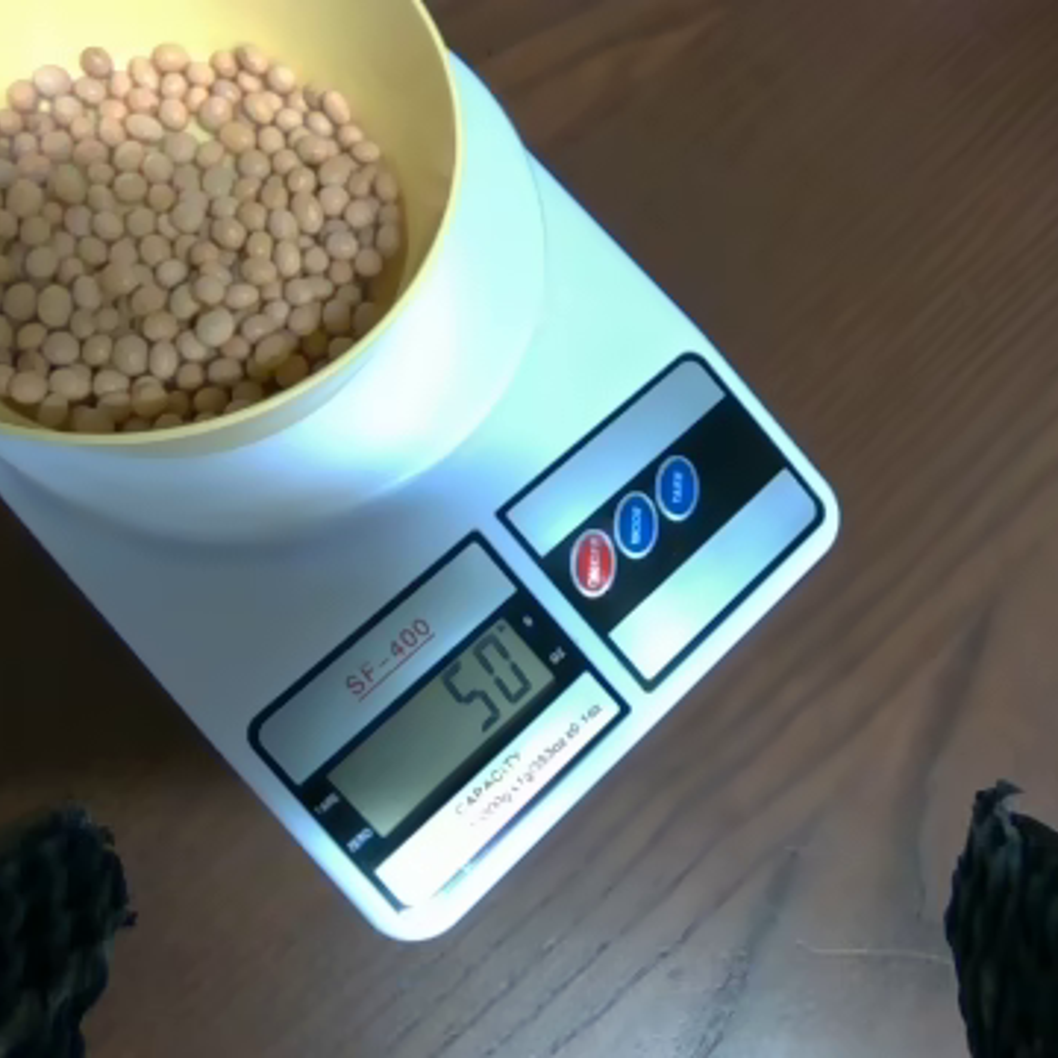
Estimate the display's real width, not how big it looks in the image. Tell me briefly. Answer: About 1.8cm, judging by the image.
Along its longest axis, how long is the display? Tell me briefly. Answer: 5.1cm or so.
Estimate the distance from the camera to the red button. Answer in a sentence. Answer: I'd say 22.8cm.
